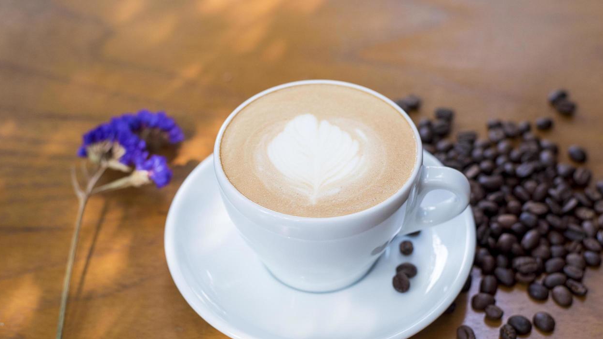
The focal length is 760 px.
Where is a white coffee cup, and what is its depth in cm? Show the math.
Position in the image: (344, 233)
Edges: (242, 235), (469, 195)
Size in pixels = sqrt((469 - 242)^2 + (235 - 195)^2) = 230 px
Actual size: about 10.7 cm
Distance = focal length * actual size / size in pixels = 760 * 10.7 / 230 = 35.4 cm
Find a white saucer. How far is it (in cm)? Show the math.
Position in the image: (305, 312)
Edges: (167, 261), (452, 300)
Size in pixels = sqrt((452 - 167)^2 + (300 - 261)^2) = 288 px
Actual size: about 14.5 cm
Distance = focal length * actual size / size in pixels = 760 * 14.5 / 288 = 38.3 cm
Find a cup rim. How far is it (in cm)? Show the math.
Position in the image: (301, 219)
Edges: (213, 156), (422, 158)
Size in pixels = sqrt((422 - 213)^2 + (158 - 156)^2) = 209 px
Actual size: about 9.5 cm
Distance = focal length * actual size / size in pixels = 760 * 9.5 / 209 = 34.5 cm
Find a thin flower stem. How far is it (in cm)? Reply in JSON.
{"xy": [71, 261], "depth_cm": 41.7}
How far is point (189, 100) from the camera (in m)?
0.52
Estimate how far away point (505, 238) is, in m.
0.42
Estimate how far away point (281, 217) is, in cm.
33.2
